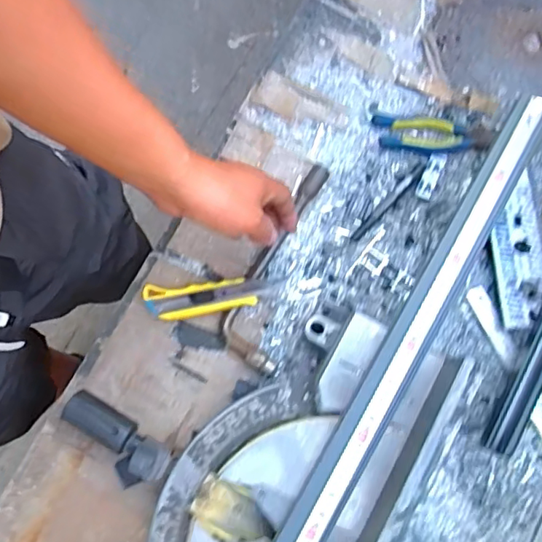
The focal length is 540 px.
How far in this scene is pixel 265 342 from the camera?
0.636m

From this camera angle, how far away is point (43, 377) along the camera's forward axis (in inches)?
34.61

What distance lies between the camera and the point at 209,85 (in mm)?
1519

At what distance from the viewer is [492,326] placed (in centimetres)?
64.3

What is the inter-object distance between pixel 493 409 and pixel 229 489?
30.8 cm

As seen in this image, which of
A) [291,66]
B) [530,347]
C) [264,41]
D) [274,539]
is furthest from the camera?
[264,41]

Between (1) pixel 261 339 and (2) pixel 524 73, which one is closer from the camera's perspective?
(1) pixel 261 339

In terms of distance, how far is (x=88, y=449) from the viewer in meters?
0.612

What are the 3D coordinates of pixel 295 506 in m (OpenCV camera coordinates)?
(0.024, 0.227, 0.520)

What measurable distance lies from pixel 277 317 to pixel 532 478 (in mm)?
334

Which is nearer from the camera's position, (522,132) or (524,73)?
(522,132)

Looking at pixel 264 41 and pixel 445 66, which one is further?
pixel 264 41

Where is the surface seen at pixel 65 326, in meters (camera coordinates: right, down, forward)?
(-0.505, 0.137, 1.330)

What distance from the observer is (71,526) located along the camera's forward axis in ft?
1.973

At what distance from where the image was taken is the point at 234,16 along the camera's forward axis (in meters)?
1.538

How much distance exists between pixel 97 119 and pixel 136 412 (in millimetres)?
351

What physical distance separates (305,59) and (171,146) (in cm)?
34.3

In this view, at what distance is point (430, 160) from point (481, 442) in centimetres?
34.0

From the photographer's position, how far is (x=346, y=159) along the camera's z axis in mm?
687

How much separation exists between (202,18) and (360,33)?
3.283 ft

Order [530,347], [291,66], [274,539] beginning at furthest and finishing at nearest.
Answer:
[291,66] > [530,347] > [274,539]

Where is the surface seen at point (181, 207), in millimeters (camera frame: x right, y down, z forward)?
(-79, -56, 472)

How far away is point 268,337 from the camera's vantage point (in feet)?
2.095
